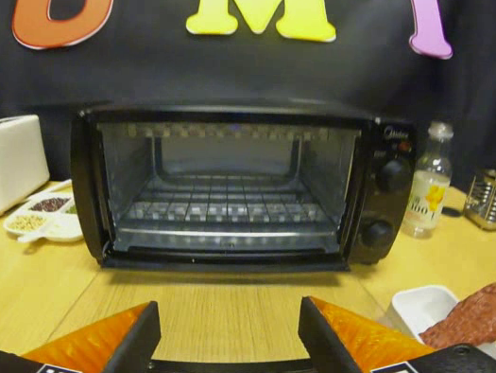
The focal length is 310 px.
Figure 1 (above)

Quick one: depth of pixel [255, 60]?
22.5 inches

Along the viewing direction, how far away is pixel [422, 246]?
14.6 inches

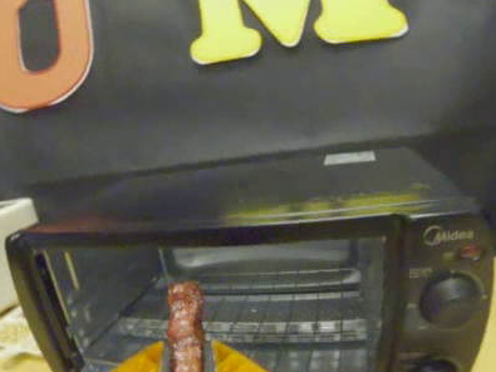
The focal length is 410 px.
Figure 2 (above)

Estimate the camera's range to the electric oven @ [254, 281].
20.5 inches

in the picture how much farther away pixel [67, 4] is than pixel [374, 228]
15.0 inches

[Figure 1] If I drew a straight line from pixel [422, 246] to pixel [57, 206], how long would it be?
21.7 inches

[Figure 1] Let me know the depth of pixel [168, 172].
19.1 inches

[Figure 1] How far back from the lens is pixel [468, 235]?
15.5 inches

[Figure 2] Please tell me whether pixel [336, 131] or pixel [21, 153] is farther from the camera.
Pixel [21, 153]

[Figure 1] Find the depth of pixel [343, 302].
10.8 inches

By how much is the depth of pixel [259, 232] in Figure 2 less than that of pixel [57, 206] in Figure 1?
5.8 inches

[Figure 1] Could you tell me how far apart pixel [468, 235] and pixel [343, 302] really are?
11.6 inches

